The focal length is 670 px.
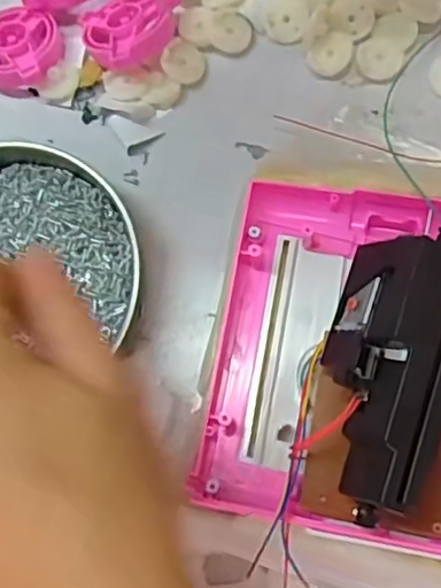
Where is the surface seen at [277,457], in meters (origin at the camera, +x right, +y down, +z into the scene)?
(0.022, 0.063, 0.261)

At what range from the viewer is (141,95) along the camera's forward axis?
341mm

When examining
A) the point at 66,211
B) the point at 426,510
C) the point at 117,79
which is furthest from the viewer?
the point at 117,79

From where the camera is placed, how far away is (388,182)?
276 mm

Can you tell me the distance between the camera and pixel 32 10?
35.1cm

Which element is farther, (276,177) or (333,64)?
(333,64)

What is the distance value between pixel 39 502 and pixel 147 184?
0.681 feet

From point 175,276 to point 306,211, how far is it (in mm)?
73

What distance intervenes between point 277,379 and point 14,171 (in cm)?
16.3

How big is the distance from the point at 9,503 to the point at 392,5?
30.3cm

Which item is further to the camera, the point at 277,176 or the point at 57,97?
the point at 57,97

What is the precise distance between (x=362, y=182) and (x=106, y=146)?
0.450 feet

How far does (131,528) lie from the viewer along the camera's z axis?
158 mm

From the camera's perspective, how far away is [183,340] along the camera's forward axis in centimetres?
31.1

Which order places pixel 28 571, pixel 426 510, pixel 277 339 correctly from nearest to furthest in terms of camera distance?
pixel 28 571
pixel 426 510
pixel 277 339

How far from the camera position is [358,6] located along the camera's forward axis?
34.1cm

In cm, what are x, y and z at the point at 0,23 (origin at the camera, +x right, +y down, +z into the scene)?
(-11.6, -14.3, 35.1)

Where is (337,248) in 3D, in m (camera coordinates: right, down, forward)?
(0.049, -0.019, 0.281)

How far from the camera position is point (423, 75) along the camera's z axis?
0.329 metres

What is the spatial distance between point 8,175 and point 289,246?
14.2 centimetres

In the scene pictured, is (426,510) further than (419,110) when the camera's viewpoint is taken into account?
No

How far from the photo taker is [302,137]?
1.081ft

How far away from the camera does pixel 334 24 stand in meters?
0.337
